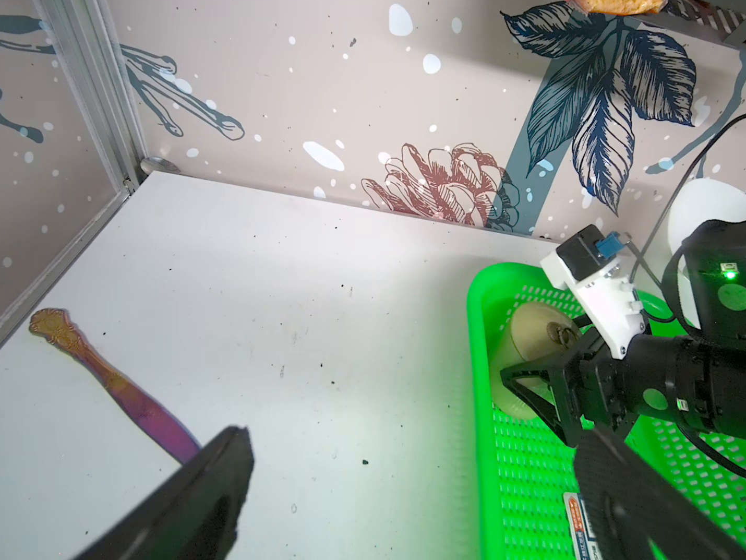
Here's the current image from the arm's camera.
For the fingertips to be even with the tea canister at <527, 336>, the arm must advance 0.180 meters.
The lateral offset of the tea canister at <527, 336> from the gripper fingertips is 0.099 meters right.
